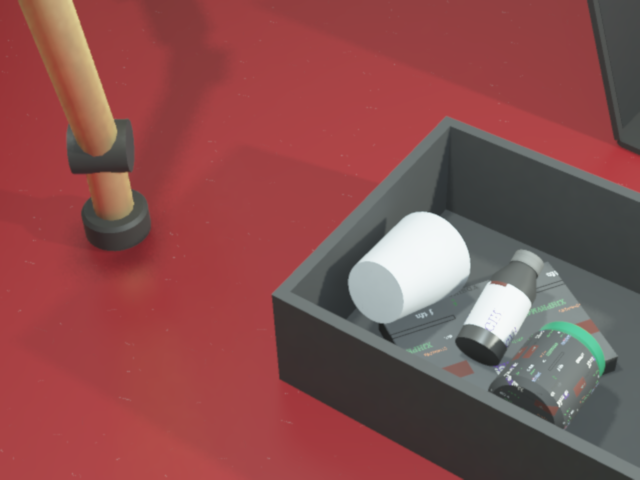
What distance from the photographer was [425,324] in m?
1.167

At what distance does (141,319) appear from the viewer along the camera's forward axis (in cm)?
122.0

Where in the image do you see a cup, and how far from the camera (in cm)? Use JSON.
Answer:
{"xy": [410, 268], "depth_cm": 110.3}

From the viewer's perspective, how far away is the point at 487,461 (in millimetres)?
1030

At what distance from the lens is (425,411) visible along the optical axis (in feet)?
3.414

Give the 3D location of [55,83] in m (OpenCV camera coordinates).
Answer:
(-0.239, -0.142, 1.092)

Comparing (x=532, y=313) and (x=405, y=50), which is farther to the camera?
(x=405, y=50)

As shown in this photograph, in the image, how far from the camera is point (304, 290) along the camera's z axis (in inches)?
43.30

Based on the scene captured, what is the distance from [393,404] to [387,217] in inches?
8.27

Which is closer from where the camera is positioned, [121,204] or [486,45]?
[121,204]

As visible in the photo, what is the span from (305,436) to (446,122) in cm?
35.6

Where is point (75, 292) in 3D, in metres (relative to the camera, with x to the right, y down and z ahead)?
(-0.253, 0.054, 1.249)

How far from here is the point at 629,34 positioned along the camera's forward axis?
4.429 feet

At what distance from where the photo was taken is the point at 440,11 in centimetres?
158.8

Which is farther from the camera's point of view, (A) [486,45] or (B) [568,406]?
(A) [486,45]

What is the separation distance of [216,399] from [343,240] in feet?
0.634

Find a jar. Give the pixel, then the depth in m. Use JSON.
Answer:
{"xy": [552, 373], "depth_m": 1.023}

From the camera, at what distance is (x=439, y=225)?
1145 mm

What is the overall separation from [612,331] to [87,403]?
513mm
